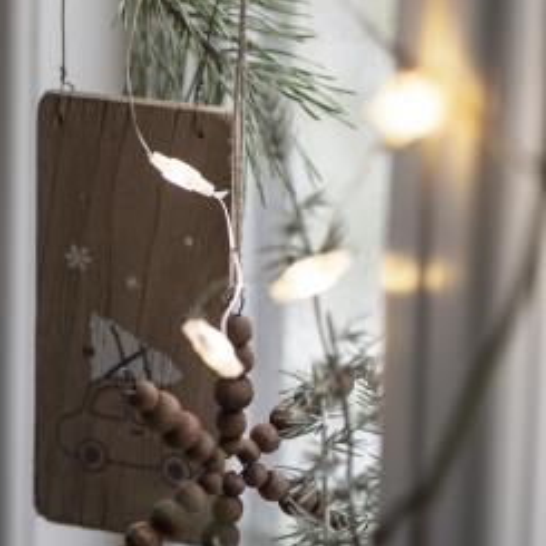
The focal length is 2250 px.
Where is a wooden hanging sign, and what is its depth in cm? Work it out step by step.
Position in the image: (121, 297)
Opposite edges: (99, 529), (139, 101)
Size in pixels = sqrt((139 - 99)^2 + (529 - 101)^2) = 430 px
Actual size: about 14.8 cm
Distance = focal length * actual size / size in pixels = 2250 * 14.8 / 430 = 77.4 cm
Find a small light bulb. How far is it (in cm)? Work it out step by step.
Position in the image: (310, 275)
Opposite edges: (270, 295), (351, 255)
Size in pixels = sqrt((351 - 270)^2 + (295 - 255)^2) = 90 px
Actual size: about 2.9 cm
Distance = focal length * actual size / size in pixels = 2250 * 2.9 / 90 = 72.5 cm
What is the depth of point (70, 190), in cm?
77.8
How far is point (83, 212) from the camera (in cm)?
77.5
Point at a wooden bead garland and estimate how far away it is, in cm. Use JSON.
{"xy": [210, 478], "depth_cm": 73.8}
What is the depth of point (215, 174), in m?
0.74
